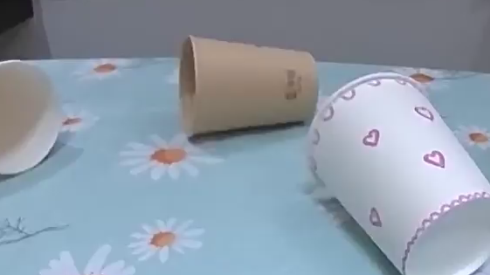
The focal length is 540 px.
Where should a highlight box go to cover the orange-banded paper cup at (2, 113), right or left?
left
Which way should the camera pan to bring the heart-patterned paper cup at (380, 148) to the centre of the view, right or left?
right
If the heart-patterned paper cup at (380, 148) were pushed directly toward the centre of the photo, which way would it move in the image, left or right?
left
